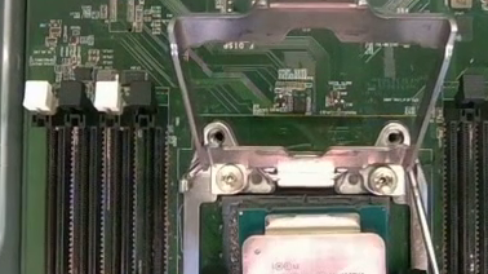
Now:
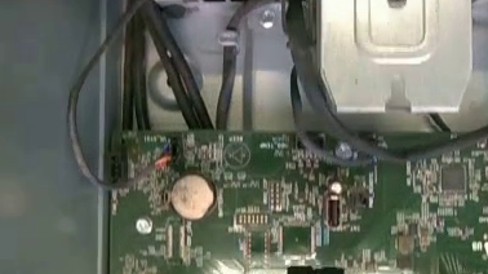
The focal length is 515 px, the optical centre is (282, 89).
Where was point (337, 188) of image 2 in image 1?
out of view
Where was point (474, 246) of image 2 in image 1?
out of view
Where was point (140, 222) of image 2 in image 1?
out of view
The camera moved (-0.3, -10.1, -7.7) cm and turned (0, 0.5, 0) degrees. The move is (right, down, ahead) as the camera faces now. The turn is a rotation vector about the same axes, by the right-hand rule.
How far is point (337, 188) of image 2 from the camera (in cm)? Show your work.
In image 1: out of view, so can't triangulate
Depth ≈ 23.0 cm
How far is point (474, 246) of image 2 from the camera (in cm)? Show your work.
In image 1: out of view, so can't triangulate
Depth ≈ 24.0 cm
